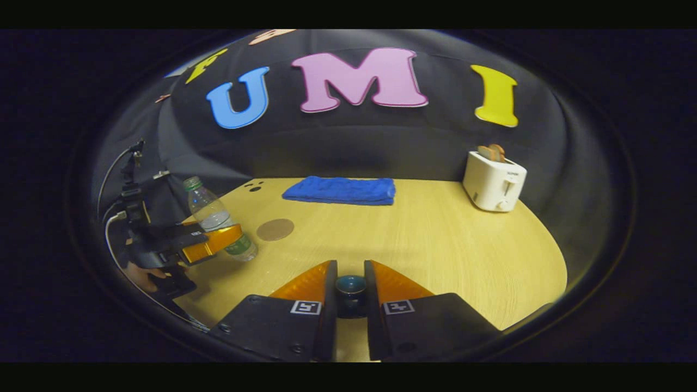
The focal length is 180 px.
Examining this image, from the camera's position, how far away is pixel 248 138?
1.834 feet

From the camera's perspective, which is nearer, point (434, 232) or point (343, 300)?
point (343, 300)

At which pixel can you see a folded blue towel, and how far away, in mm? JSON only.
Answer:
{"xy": [340, 191], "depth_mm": 535}

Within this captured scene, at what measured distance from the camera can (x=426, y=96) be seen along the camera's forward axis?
395 millimetres

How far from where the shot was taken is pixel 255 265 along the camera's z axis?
0.296m

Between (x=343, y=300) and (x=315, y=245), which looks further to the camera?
(x=315, y=245)

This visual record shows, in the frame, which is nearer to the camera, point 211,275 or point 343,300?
point 343,300

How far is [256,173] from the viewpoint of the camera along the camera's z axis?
0.689 meters

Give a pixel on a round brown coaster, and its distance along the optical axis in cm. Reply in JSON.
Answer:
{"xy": [275, 229], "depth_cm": 40.6}

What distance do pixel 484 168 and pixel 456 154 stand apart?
0.165 m

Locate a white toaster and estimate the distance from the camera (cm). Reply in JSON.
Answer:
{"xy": [494, 183], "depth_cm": 32.2}

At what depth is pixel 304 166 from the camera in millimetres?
634

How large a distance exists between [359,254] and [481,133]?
571mm

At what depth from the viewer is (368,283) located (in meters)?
0.101

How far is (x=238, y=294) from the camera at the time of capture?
0.742 feet

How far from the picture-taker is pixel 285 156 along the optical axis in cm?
61.2

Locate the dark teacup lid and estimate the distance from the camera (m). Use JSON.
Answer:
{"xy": [350, 284], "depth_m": 0.107}

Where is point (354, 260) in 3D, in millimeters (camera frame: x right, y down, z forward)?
(9, 123, 298)

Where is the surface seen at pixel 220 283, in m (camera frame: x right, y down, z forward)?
(-0.263, 0.192, 0.244)

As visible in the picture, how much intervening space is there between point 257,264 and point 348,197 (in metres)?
0.315

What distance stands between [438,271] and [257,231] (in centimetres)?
42.3
